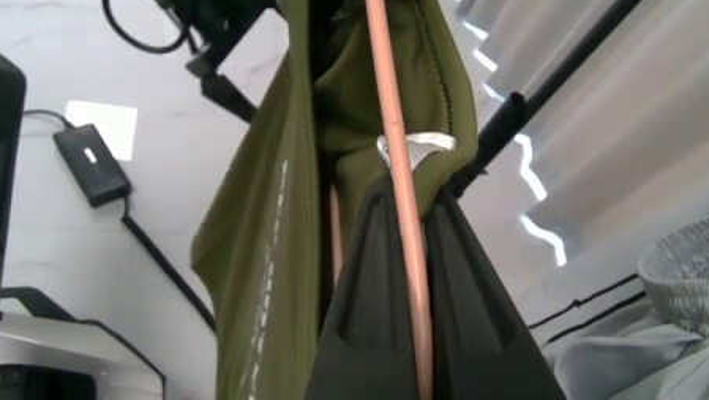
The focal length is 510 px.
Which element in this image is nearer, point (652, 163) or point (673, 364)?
point (673, 364)

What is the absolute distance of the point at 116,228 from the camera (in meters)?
1.200

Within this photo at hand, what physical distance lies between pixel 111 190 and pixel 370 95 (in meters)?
1.184

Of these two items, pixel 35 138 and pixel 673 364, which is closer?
pixel 673 364

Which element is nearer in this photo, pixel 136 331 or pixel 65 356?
pixel 65 356

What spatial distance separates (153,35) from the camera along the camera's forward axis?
1.515 m

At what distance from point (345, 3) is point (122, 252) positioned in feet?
3.770

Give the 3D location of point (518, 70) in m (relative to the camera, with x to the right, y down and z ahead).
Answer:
(0.565, -0.445, 1.743)

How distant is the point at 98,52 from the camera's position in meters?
1.417

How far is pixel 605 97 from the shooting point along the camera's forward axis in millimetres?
1392

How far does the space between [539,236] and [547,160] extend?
246mm

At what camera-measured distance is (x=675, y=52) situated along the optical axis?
118.6 centimetres

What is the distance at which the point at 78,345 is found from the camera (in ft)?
2.730

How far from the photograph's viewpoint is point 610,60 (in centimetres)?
137.5

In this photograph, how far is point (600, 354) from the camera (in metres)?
0.387

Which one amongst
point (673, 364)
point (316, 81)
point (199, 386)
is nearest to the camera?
point (316, 81)

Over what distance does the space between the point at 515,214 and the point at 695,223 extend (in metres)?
1.170

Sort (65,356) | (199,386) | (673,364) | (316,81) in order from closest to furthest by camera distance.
(316,81) → (673,364) → (65,356) → (199,386)

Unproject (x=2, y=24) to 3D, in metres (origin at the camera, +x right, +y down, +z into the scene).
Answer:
(-0.935, -0.466, 1.356)

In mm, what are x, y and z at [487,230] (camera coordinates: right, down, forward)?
(399, 90, 1528)

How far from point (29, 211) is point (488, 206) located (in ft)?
4.025

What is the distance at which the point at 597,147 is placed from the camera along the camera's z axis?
1.409 m

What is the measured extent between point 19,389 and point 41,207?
49.5 centimetres
